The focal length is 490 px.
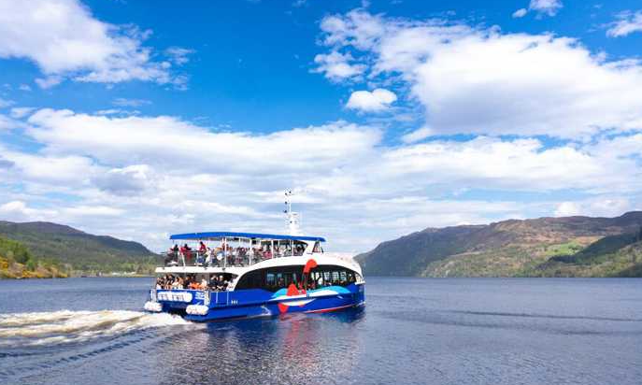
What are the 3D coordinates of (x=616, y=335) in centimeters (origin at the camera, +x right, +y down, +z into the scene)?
(2701, 1313, 4512)

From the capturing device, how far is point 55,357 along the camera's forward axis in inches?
1093

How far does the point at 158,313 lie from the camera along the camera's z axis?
45703 mm

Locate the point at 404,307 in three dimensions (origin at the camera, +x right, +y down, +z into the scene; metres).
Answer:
(12.46, 17.48, 73.22)

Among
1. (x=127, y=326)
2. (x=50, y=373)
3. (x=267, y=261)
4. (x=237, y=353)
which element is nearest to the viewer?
(x=50, y=373)

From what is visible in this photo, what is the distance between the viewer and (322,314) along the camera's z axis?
54.5 metres

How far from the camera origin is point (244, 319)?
46311 mm

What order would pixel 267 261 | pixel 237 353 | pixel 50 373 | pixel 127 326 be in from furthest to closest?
1. pixel 267 261
2. pixel 127 326
3. pixel 237 353
4. pixel 50 373

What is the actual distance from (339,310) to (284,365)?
30.2 meters

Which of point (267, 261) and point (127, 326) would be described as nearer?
point (127, 326)

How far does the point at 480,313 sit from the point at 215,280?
37612 mm

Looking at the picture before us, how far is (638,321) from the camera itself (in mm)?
56621

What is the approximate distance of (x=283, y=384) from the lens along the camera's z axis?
81.9 ft

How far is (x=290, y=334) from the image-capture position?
40.2 m

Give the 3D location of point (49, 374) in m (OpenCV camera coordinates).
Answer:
(-14.01, 9.43, 24.52)

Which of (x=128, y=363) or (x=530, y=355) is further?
(x=530, y=355)

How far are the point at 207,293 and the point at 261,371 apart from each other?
55.9ft

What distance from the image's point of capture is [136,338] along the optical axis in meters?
35.0

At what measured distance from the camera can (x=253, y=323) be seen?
44.6m

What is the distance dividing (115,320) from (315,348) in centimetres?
1848

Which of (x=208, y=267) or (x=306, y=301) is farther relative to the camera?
(x=306, y=301)

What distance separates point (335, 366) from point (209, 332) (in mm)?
14243

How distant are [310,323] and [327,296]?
31.5 feet
